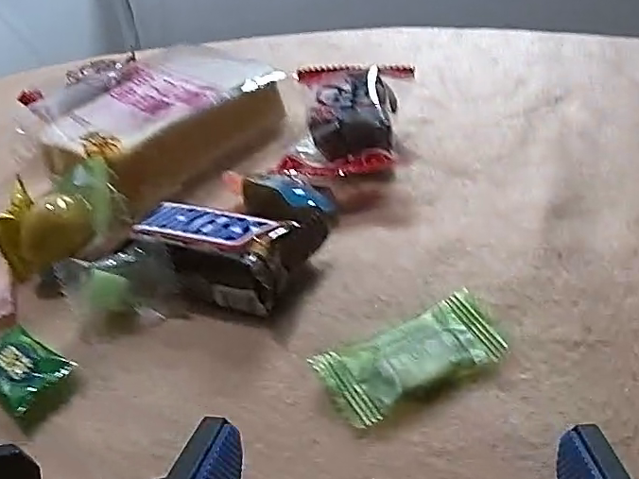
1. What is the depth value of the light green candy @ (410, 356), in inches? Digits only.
5.8
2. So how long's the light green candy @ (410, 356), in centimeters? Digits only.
4.9
